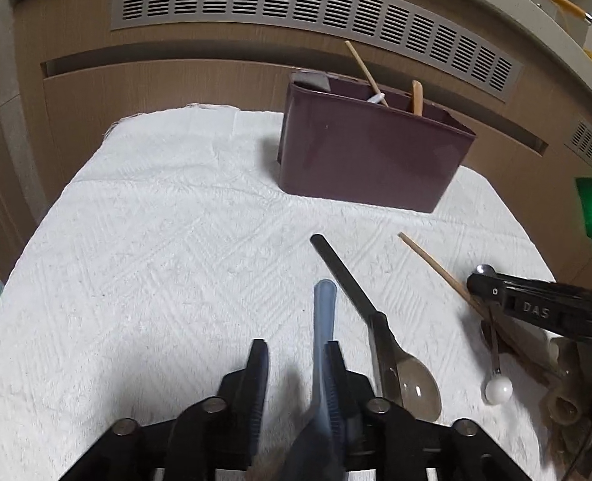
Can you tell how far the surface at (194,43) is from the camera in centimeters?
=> 31.3 centimeters
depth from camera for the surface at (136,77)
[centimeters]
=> 33.0 centimeters
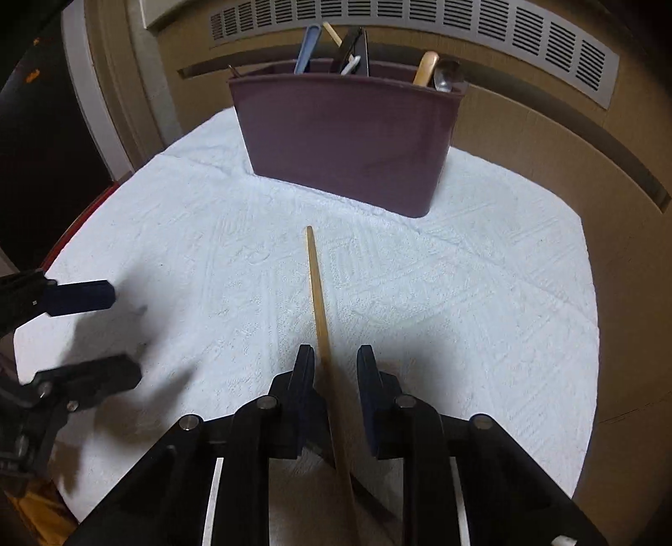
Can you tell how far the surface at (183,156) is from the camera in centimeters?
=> 28.3 centimeters
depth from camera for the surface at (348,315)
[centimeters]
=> 15.1 centimeters
